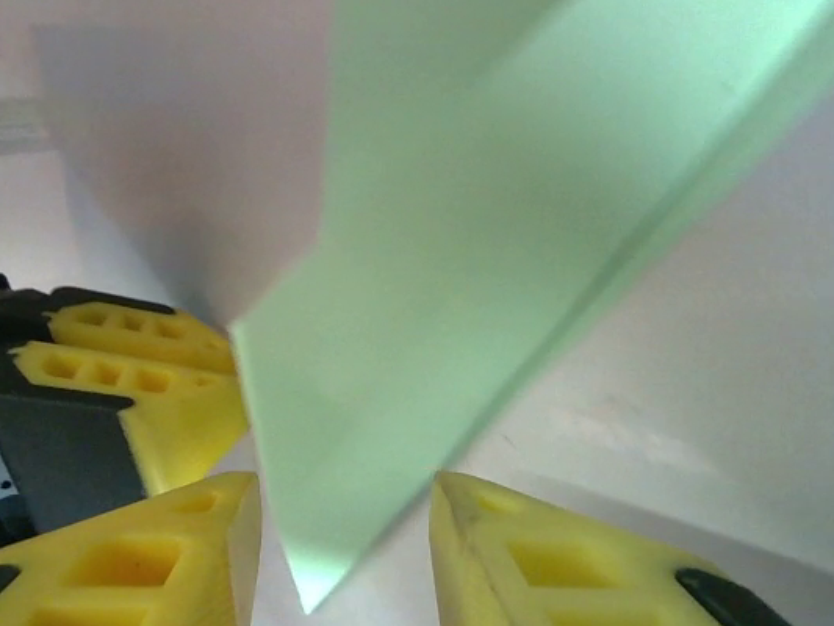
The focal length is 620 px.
**wrist view, fingers at the plane at <467, 298>, up or down?**
up

**The plane at <467, 298> left of the gripper? Write 1 for yes and 0 for no.**
0

**the depth at the plane at <467, 298>?**
~0.12 m

